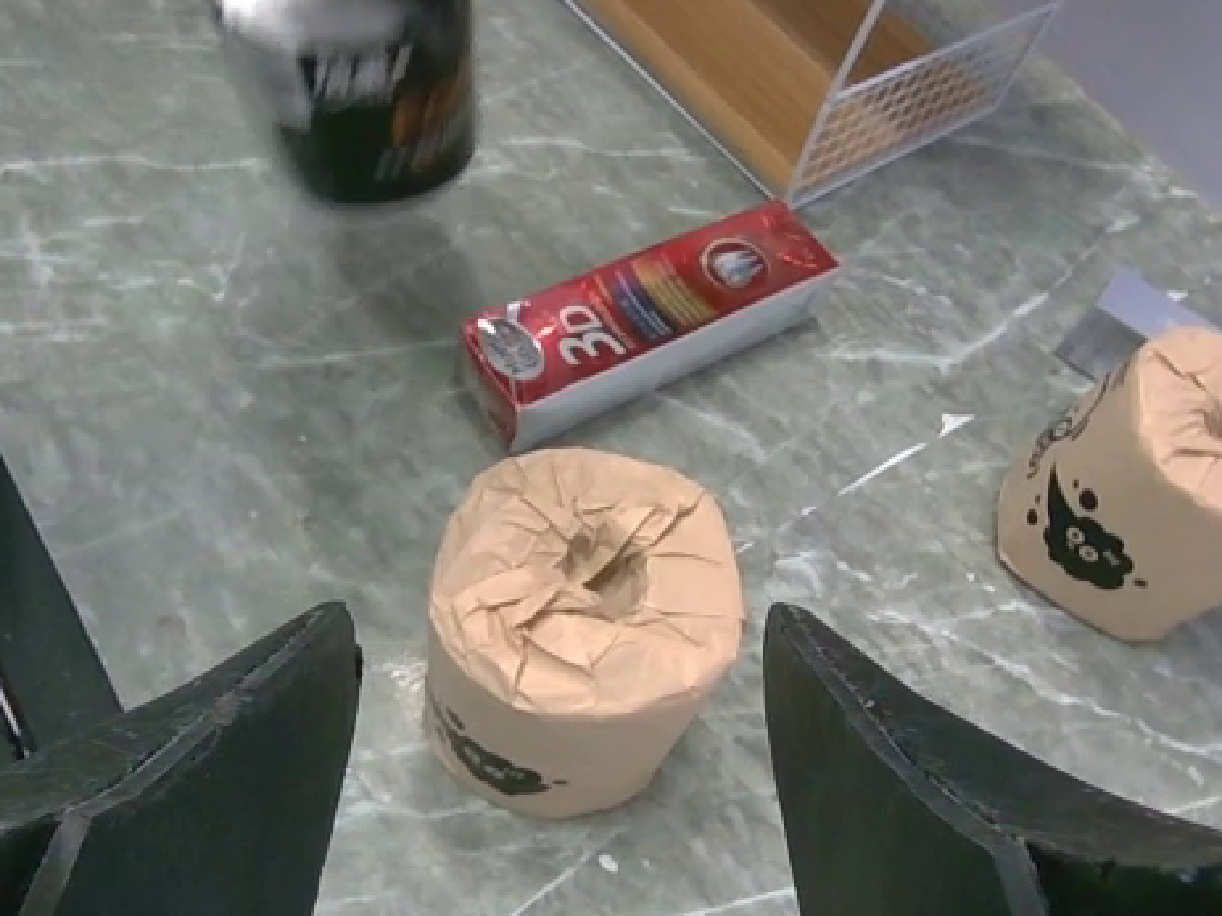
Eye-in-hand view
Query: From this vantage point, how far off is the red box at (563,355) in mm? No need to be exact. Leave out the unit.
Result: 484
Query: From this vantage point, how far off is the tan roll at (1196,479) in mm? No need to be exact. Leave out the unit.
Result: 411
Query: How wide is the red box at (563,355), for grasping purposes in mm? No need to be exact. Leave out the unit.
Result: 62
